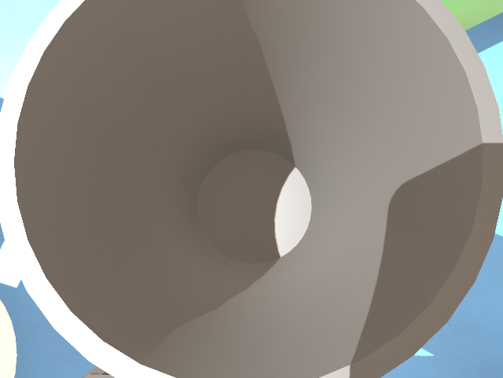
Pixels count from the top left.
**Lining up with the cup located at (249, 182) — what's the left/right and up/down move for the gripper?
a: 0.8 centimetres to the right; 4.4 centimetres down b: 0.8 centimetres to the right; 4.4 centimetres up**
b

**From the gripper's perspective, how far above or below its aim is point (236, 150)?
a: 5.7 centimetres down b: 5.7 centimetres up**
b

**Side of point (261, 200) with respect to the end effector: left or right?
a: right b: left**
a

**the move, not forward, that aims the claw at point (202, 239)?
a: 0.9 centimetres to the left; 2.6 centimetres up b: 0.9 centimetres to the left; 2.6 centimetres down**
a

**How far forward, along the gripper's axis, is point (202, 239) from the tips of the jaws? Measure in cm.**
1.1 centimetres

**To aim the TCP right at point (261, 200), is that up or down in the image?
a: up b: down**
a

